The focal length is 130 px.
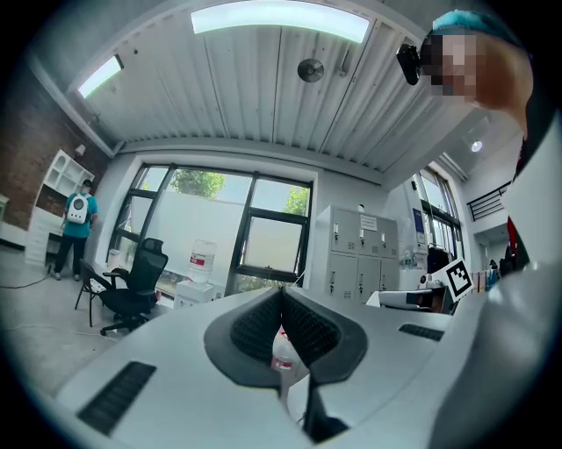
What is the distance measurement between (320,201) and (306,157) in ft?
2.48

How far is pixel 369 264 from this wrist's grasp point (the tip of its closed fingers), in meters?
1.47

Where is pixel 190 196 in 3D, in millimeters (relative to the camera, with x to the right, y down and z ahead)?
(-1664, -488, 2136)

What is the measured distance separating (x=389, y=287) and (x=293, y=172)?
2113mm

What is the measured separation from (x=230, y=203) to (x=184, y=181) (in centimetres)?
114.2

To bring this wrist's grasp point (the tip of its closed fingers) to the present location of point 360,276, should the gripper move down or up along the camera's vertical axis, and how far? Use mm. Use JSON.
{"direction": "down", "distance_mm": 481}

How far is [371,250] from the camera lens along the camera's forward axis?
4.108ft

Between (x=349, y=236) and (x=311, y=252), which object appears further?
(x=311, y=252)

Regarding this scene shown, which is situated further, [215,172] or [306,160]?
[215,172]

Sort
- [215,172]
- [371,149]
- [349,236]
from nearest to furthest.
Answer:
1. [349,236]
2. [371,149]
3. [215,172]

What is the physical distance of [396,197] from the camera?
2.16 metres

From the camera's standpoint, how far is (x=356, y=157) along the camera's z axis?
1986 millimetres

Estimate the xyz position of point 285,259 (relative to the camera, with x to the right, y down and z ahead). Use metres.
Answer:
(0.065, 0.575, 2.082)

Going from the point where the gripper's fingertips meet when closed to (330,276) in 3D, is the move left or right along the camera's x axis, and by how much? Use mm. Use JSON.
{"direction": "right", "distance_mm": 445}

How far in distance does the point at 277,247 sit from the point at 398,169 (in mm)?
2487

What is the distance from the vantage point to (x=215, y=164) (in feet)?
7.16

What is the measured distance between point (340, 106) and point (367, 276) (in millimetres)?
2019

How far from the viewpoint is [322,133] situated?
171.6cm

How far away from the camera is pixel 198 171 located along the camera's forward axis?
2.29 meters

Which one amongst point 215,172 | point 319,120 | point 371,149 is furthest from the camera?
point 215,172

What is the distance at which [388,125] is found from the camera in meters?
1.27

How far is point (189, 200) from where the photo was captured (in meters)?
2.12

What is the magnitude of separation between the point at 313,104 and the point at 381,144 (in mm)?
1211

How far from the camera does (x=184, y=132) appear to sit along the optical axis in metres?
1.82

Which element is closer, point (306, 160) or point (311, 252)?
point (311, 252)

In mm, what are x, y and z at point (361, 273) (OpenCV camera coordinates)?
(799, 502, 1173)

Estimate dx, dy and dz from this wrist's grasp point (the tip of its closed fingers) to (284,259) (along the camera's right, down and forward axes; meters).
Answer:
(0.028, 0.521, 1.970)
